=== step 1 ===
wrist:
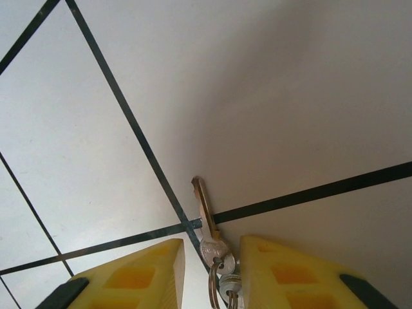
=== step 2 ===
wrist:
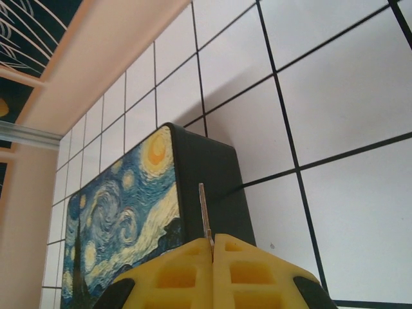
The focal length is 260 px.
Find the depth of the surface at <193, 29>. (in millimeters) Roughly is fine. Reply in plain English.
Roughly 366 mm.
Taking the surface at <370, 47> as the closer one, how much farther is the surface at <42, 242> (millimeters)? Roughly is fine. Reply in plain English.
by 505 mm
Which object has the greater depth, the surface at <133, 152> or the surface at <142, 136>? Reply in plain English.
It would be the surface at <142, 136>.
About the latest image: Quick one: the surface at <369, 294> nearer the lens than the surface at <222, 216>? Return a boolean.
true
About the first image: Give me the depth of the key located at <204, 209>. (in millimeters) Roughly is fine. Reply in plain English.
Estimated at 94 mm.
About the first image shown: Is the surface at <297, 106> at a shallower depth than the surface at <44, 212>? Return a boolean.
true
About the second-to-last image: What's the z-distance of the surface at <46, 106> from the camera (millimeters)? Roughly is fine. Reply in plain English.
About 115 mm.
